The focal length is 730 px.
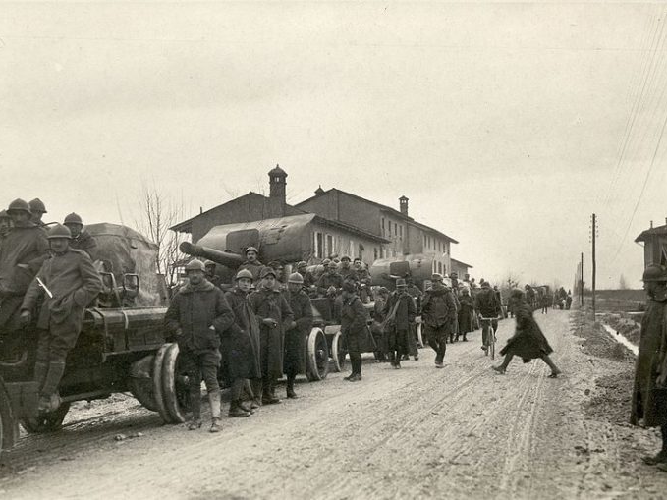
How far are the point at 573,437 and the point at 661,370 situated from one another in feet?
5.83

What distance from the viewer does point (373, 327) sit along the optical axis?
16.7 metres

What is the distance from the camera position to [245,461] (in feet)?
21.3

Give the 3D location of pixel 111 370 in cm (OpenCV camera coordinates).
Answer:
(-251, 136, 821)

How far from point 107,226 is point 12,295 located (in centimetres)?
262

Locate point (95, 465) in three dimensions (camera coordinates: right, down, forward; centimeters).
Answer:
(-214, 194, 655)

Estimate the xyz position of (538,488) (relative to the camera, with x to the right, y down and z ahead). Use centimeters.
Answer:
(156, 182, 555)

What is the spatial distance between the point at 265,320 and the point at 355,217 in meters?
47.6

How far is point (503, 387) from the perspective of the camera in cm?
1158

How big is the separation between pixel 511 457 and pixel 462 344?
1742 centimetres

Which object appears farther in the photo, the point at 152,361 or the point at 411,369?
the point at 411,369

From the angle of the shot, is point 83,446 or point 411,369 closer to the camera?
point 83,446

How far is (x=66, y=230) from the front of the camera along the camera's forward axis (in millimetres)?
7337

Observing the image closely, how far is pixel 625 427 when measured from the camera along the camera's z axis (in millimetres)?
8030

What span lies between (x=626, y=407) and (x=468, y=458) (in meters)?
3.69

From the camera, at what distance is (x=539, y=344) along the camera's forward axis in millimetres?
13166

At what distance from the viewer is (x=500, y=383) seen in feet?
39.8

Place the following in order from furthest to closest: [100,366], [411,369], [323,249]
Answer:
[323,249] → [411,369] → [100,366]

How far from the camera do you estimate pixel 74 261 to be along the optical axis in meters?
7.21

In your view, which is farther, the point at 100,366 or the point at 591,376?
the point at 591,376

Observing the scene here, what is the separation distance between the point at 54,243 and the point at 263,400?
13.7ft

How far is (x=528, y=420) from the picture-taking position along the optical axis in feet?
27.8

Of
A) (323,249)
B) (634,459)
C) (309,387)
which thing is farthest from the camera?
(323,249)
